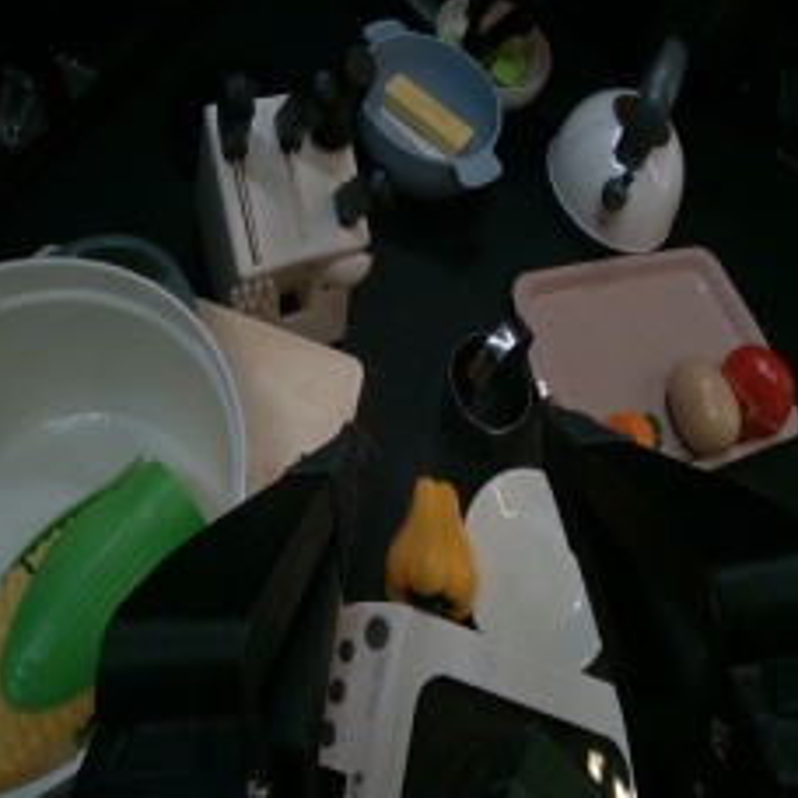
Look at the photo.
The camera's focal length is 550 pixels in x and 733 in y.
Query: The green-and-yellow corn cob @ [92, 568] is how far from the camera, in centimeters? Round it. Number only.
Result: 15
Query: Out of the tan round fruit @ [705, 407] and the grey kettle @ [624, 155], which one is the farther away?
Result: grey kettle
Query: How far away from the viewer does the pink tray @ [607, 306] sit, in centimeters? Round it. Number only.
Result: 44
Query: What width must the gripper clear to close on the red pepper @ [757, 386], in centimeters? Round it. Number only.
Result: 4
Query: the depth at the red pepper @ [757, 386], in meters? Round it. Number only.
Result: 0.38
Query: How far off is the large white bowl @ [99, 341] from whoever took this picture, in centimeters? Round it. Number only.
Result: 19
